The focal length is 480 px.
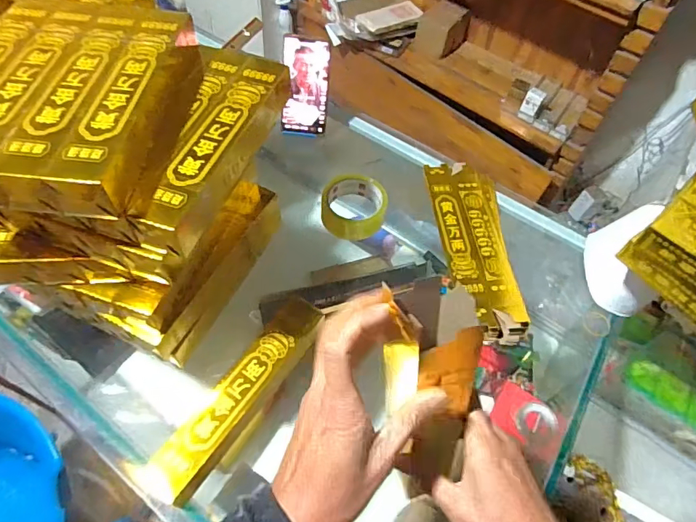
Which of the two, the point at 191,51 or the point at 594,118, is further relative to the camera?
the point at 594,118

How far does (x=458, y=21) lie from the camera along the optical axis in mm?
1517

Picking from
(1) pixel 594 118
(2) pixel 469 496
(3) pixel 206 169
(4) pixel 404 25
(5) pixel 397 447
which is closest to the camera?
(5) pixel 397 447

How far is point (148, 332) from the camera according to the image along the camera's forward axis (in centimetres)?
50.5

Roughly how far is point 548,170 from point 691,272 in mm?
1120

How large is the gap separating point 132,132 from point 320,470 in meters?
0.29

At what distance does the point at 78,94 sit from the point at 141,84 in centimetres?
4.9

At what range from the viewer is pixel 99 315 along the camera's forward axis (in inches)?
20.42

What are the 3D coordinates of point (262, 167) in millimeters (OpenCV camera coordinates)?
(-182, -203, 996)

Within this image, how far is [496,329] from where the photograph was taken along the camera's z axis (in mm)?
593

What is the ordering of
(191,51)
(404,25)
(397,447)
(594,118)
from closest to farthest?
(397,447) < (191,51) < (594,118) < (404,25)

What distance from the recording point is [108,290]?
48.5 centimetres

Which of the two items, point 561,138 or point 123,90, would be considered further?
point 561,138

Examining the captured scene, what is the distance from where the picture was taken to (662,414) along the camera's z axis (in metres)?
0.77

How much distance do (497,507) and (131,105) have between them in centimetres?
41.0

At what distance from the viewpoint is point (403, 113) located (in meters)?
1.70

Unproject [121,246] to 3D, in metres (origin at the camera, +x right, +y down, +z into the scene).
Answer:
(-0.192, -0.015, 0.409)

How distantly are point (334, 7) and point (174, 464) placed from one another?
1.56 metres

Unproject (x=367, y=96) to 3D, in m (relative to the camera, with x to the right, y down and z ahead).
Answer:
(0.073, -0.630, 1.744)

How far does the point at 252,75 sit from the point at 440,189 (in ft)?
1.12

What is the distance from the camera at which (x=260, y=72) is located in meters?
0.47

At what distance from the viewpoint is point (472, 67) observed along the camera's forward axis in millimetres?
1587

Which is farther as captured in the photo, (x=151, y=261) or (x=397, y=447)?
(x=151, y=261)
